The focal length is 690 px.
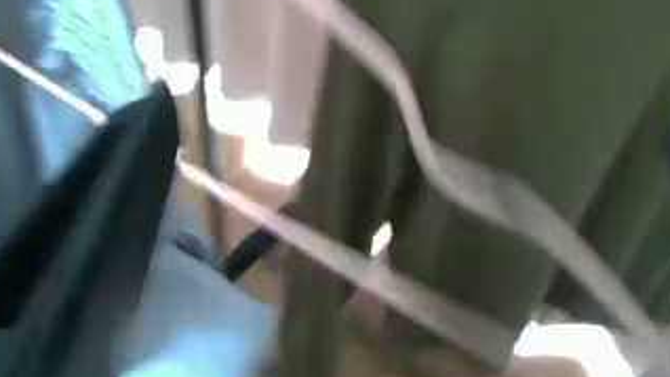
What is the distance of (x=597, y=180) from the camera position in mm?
550

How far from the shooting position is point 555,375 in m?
1.10

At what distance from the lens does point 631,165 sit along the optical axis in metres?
0.55

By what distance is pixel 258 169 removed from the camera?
1265 mm
